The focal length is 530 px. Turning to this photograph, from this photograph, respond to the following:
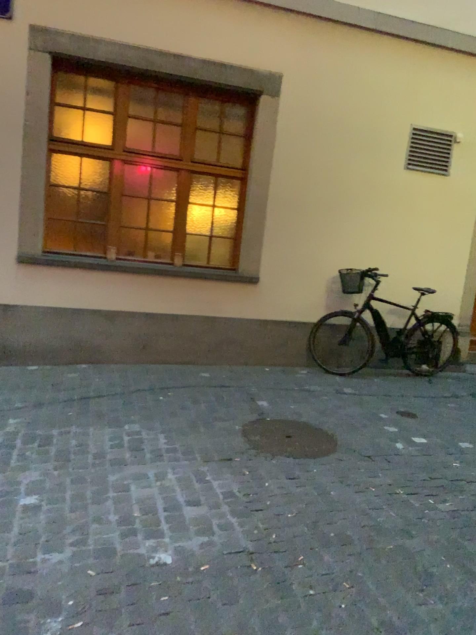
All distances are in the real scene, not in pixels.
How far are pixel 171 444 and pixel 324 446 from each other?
1089mm

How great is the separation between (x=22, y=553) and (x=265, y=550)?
106 centimetres

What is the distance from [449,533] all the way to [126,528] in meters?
1.60

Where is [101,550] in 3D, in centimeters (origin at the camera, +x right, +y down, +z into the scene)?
(-60, 106, 232)

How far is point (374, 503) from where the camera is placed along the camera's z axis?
9.65ft

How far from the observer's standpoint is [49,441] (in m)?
3.48

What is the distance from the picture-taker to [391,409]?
4.75m

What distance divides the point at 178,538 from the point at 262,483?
77cm

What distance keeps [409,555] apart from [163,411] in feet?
7.41

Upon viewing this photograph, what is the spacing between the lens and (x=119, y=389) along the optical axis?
460cm

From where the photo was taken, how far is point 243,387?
4.97m

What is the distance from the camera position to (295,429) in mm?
4066

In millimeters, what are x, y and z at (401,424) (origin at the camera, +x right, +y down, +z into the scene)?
(1366, 942, 4383)

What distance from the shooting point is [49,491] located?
9.30ft

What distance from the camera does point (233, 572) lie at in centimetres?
222

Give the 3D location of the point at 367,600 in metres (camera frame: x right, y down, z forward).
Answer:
(0.52, 1.15, 2.10)

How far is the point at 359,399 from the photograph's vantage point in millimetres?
4957
